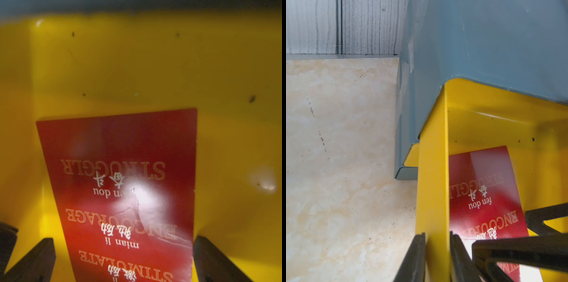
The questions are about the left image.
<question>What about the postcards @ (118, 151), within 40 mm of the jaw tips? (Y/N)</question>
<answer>N</answer>
